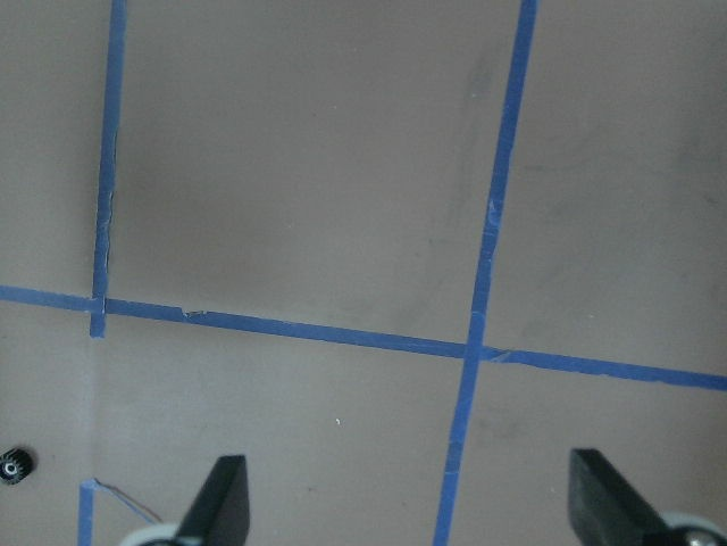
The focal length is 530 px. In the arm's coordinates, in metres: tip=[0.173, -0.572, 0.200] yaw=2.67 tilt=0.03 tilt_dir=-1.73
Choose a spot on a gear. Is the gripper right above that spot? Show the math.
Gear: at (16, 463)
Spot straight below the gripper: (388, 339)
Error right in the picture ≈ -0.253 m
Error up in the picture ≈ -0.080 m
Picture right, in the arm's axes = (cos(yaw), sin(yaw)) = (cos(2.67), sin(2.67)) = (-0.891, 0.454)
Picture up, in the arm's axes = (-sin(yaw), cos(yaw)) = (-0.454, -0.891)
Move = error right · picture right + error up · picture up = -0.253 · (-0.891, 0.454) + (-0.080) · (-0.454, -0.891) = (0.262, -0.044) m
Goal = tip + move = (0.173, -0.572) + (0.262, -0.044) = (0.435, -0.616) m
Distance to move = √(0.262² + (-0.044)²) = 0.266 m
Lined up (within 0.02 m)? 0.266 ≥ 0.02, so no
